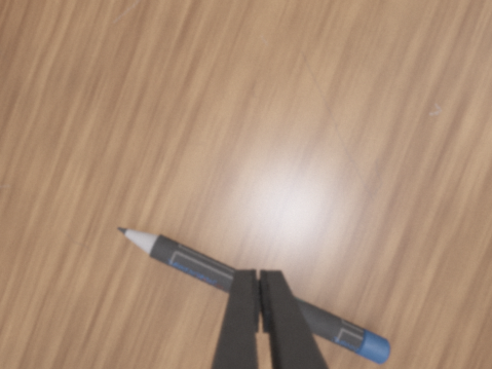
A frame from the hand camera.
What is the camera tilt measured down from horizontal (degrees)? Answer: 88°
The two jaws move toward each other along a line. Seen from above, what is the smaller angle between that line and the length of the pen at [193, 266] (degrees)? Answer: 23°
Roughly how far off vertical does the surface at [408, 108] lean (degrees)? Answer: 90°
